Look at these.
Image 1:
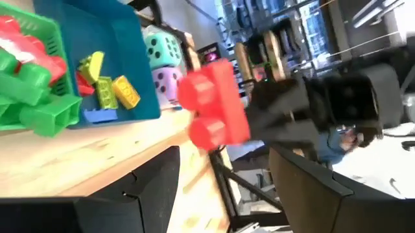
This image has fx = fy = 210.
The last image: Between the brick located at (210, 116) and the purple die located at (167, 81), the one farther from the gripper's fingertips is the purple die.
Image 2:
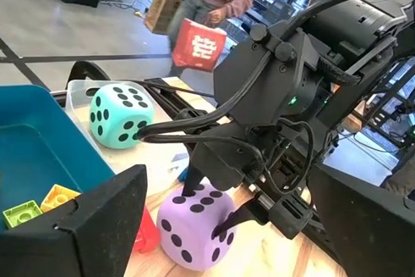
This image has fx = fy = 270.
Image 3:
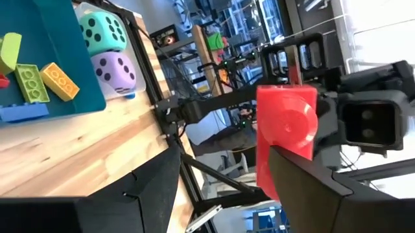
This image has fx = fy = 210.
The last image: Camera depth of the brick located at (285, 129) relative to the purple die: closer.
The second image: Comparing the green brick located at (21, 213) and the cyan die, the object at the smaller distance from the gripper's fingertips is the green brick.
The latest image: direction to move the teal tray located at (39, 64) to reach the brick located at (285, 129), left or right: right
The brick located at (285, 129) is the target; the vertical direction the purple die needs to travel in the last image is down.
